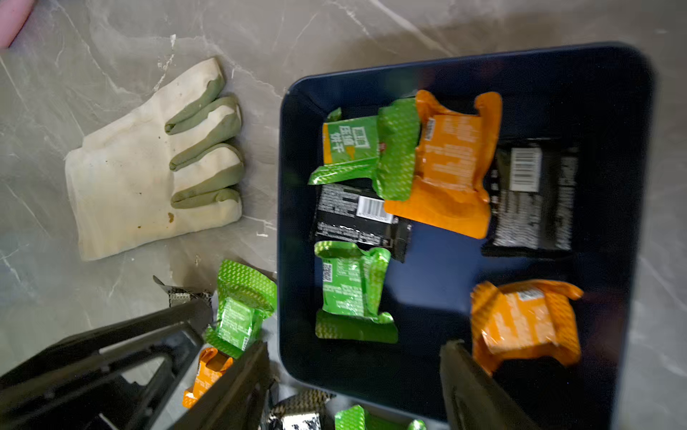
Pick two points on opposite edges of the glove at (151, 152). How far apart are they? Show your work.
Physical size ~ 13.4 cm
Edges: (139, 106), (174, 236)
Size in pixels = sqrt((174 - 139)**2 + (236 - 106)**2) = 135 px
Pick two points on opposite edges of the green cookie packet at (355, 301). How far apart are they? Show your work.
Physical size ~ 7.5 cm
Edges: (355, 243), (356, 339)
Size in pixels = sqrt((356 - 355)**2 + (339 - 243)**2) = 96 px
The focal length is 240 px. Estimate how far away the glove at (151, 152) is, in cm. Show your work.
Distance = focal length * physical size / size in pixels = 240 * 13.4 / 135 = 23.8 cm
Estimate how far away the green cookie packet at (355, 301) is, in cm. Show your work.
Distance = focal length * physical size / size in pixels = 240 * 7.5 / 96 = 18.8 cm
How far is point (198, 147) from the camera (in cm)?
23.3
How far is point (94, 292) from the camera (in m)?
0.307
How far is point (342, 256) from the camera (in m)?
0.187
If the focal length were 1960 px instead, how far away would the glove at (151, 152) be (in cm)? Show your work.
Distance = focal length * physical size / size in pixels = 1960 * 13.4 / 135 = 194.5 cm
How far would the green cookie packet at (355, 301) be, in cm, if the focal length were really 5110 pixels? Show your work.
Distance = focal length * physical size / size in pixels = 5110 * 7.5 / 96 = 399.2 cm
